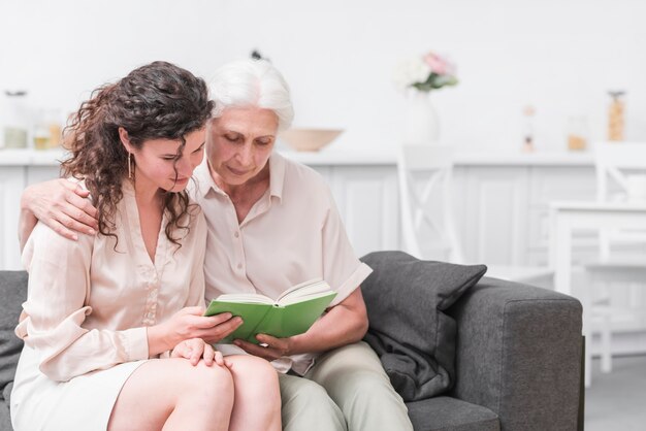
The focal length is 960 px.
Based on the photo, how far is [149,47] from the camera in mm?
4375

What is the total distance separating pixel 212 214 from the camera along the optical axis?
2203 millimetres

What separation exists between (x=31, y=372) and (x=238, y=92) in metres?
0.72

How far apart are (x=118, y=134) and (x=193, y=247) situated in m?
0.29

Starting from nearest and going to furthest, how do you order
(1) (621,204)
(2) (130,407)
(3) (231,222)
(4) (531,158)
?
(2) (130,407) → (3) (231,222) → (1) (621,204) → (4) (531,158)

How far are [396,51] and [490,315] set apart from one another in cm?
281

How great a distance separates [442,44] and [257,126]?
2.87 metres

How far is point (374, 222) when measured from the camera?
421 centimetres

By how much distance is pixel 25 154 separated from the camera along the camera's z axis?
3.66 m

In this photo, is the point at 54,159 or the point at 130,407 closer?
the point at 130,407

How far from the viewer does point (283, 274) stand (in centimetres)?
221

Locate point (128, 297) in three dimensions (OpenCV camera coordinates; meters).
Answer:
(-0.38, 0.16, 1.88)

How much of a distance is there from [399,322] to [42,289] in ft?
3.04

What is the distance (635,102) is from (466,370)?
3195 millimetres

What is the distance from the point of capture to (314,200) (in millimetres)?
2266

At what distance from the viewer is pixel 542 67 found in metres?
4.90

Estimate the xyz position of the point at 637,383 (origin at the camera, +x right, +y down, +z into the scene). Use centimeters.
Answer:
(132, 70, 403)

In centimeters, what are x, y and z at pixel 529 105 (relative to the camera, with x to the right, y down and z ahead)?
(105, -56, 487)

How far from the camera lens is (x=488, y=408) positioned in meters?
2.12

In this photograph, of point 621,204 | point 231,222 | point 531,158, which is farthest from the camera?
point 531,158

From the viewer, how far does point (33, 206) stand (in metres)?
1.91

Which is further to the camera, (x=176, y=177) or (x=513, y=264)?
(x=513, y=264)

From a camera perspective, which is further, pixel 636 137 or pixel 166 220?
pixel 636 137
